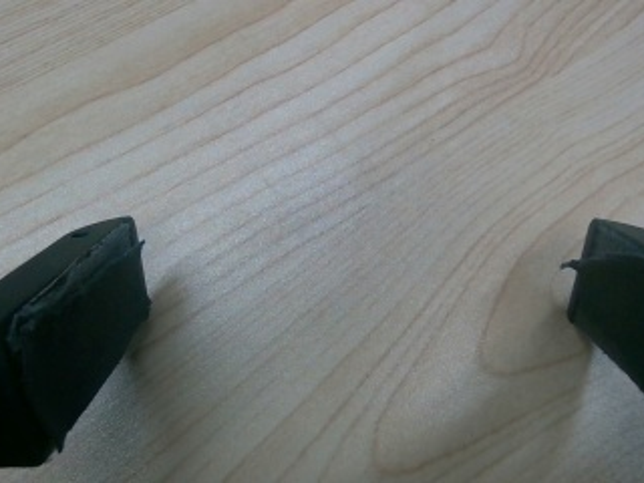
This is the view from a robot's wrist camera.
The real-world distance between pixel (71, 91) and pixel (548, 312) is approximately 132 millimetres.
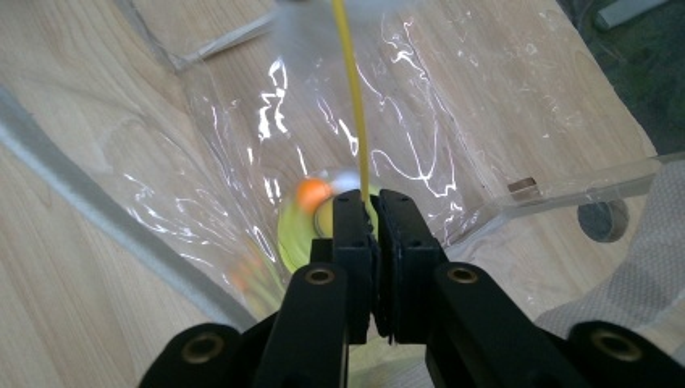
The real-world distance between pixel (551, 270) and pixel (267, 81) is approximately 289 millimetres.
